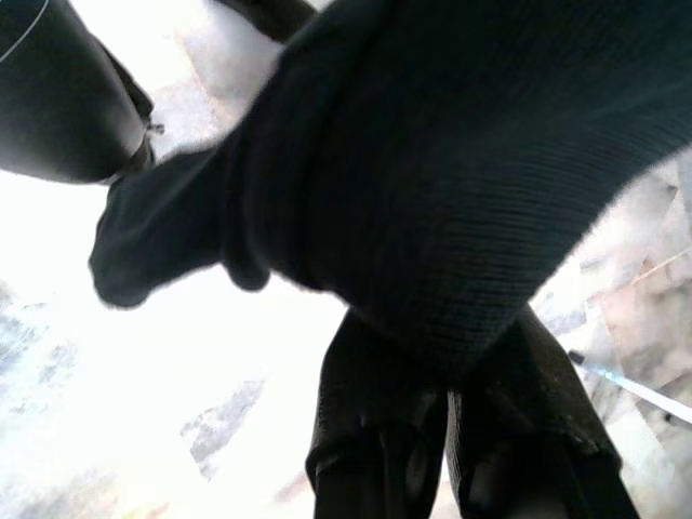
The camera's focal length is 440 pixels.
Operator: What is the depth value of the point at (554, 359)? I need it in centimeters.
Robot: 6.1 cm
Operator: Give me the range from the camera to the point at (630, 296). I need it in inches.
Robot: 38.2 in
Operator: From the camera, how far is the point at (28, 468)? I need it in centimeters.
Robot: 65.0 cm
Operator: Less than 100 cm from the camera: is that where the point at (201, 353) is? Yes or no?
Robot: Yes
